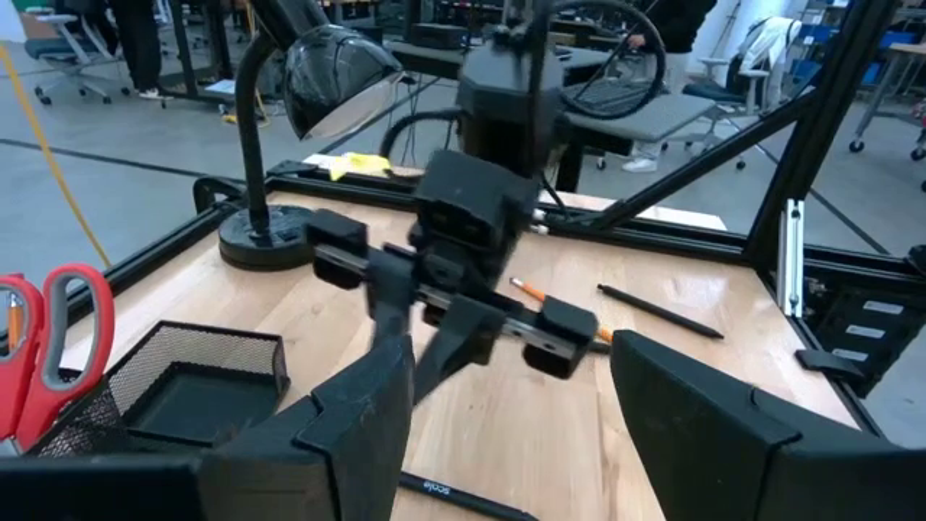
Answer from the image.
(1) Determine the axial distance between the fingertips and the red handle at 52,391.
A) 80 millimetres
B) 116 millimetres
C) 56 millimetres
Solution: B
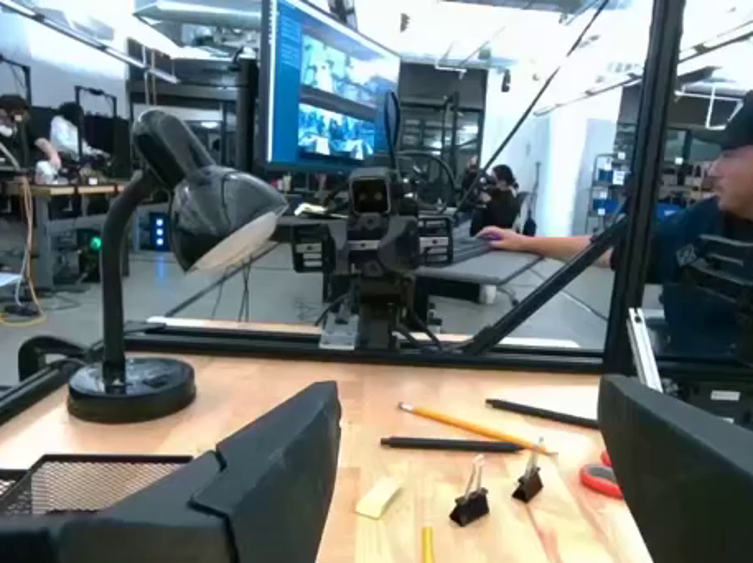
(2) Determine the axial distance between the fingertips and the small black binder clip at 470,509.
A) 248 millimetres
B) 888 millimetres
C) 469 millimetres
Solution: A
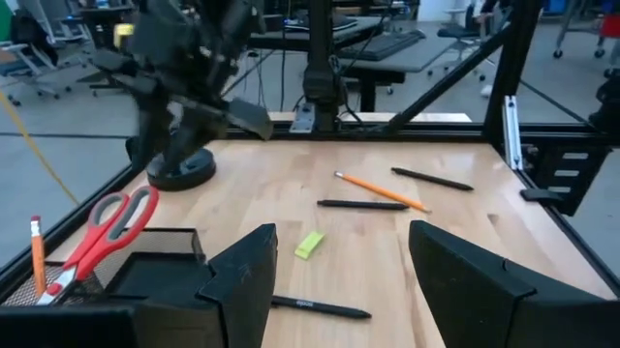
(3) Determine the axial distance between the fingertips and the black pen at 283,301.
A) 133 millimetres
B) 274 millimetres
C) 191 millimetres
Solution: C
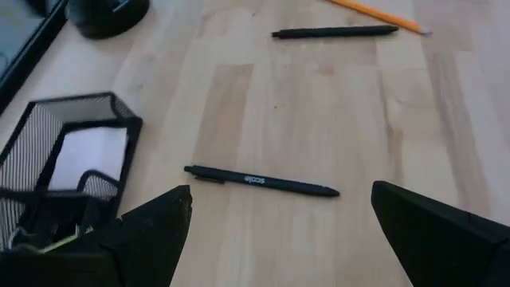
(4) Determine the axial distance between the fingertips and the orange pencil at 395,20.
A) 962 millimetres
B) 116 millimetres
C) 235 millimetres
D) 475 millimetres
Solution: C
